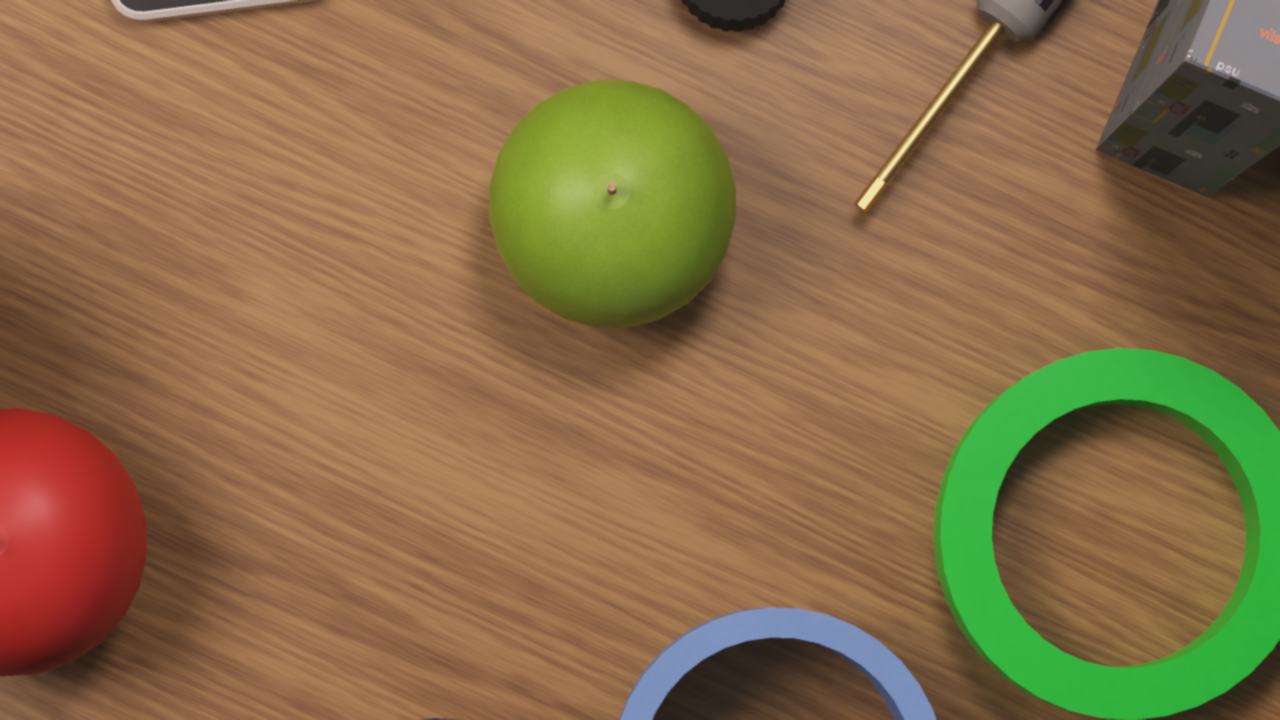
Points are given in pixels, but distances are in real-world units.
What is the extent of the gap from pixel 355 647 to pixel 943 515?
0.174 meters

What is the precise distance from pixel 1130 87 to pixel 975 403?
0.336 feet

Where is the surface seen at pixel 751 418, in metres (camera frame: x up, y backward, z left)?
(-0.017, -1.020, -0.032)

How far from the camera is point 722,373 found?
1.021 metres

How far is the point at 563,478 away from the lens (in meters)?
1.018

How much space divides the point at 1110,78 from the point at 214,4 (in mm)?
262

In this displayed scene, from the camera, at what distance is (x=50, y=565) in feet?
3.119

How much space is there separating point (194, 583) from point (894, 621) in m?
0.202

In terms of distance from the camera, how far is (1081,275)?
1.023m

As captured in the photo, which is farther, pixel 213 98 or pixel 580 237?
pixel 213 98

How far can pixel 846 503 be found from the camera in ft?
3.340

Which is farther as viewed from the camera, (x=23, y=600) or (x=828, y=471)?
(x=828, y=471)

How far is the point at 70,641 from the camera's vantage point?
0.965m

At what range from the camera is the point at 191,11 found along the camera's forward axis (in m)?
1.021

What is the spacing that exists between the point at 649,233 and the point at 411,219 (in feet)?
0.306

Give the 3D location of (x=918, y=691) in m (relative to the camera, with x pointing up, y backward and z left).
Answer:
(-0.091, -0.966, -0.077)

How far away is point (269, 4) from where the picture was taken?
102.3cm

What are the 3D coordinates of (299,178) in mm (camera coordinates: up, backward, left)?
(53, -1024, 99)

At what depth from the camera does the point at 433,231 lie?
3.358 feet

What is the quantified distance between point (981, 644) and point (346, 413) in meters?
0.195
